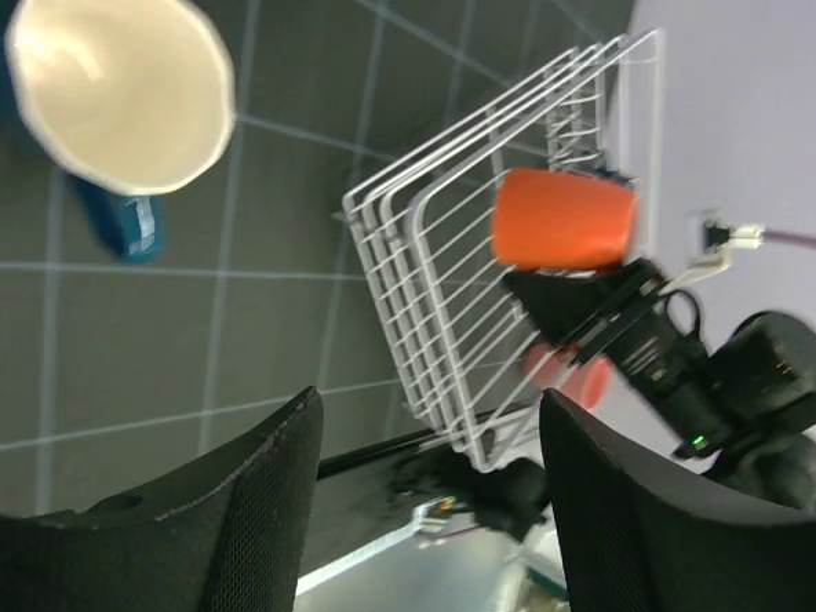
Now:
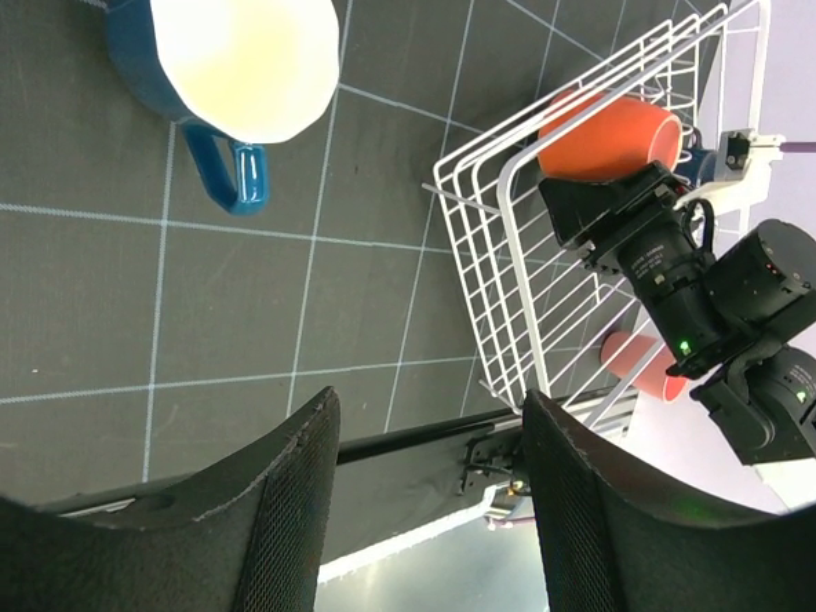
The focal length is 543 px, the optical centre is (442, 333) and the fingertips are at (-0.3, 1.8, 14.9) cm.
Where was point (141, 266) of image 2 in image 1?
[24, 314]
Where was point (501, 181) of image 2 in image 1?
[413, 209]
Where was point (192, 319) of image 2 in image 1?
[89, 365]
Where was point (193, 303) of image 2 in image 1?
[90, 349]
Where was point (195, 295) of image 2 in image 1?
[91, 341]
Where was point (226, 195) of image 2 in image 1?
[117, 242]
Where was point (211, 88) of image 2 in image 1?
[96, 135]
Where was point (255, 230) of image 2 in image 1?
[156, 269]
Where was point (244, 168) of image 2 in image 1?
[133, 219]
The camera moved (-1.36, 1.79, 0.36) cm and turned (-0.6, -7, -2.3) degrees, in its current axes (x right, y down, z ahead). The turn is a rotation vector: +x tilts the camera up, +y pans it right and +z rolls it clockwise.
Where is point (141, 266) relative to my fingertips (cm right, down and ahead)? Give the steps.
Same point in image 1: (24, 314)
Lens distortion: small
Corrected for the turn = (24, 314) rotated by (0.6, 7, 2.3) degrees = (122, 296)
Disparity in y = 296 - 266 = 30 px
Pixels from centre = 296 - 333 = -37 px
Depth = (focal length * move down - pixels from centre * move ahead) / disparity = (543 * 1.79 - (-37) * 0.36) / 30 = (971.97 - (-13.32)) / 30 = 985.29 / 30 = 32.8 cm
Right of the camera ≈ -18.4 cm
Down from the camera ≈ -4.1 cm
Offset = (right, down, depth) - fingertips = (-18.4, -4.1, 32.8) - (-0.3, 1.8, 14.9) = (-18.1, -5.9, 17.9) cm
Is that point where the fingertips would close? no
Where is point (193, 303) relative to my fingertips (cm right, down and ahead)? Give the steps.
Same point in image 1: (90, 349)
Lens distortion: small
Corrected for the turn = (90, 349) rotated by (0.6, 7, 2.3) degrees = (178, 331)
Disparity in y = 331 - 303 = 28 px
Pixels from centre = 331 - 333 = -2 px
Depth = (focal length * move down - pixels from centre * move ahead) / disparity = (543 * 1.79 - (-2) * 0.36) / 28 = (971.97 - (-0.72)) / 28 = 972.69 / 28 = 34.7 cm
Right of the camera = (x - centre x) * depth / focal length = (193 - 442) * 34.7 / 543 = -15.9 cm
Down from the camera = (y - centre y) * depth / focal length = (303 - 333) * 34.7 / 543 = -1.9 cm
Offset = (right, down, depth) - fingertips = (-15.9, -1.9, 34.7) - (-0.3, 1.8, 14.9) = (-15.6, -3.7, 19.8) cm
Is that point where the fingertips would close? no
